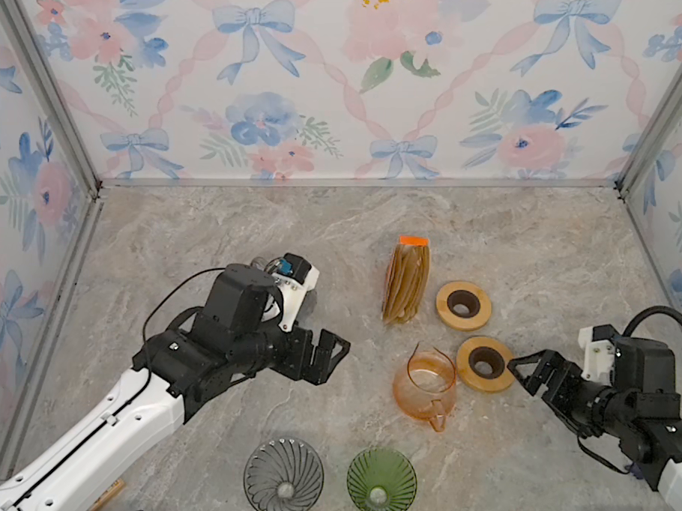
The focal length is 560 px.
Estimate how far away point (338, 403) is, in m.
0.92
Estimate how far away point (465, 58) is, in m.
1.05
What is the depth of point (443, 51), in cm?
104.7
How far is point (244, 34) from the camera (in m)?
1.02
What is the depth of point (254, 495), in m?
0.75
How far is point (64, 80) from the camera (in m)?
1.08
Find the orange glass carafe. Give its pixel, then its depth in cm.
(420, 393), 95.2 cm
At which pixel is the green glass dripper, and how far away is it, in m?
(381, 483), 0.821 m
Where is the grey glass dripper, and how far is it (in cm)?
(285, 478), 82.3 cm
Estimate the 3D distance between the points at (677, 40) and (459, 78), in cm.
39.4
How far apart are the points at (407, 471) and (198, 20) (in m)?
0.82
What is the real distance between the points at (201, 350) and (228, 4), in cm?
66.7
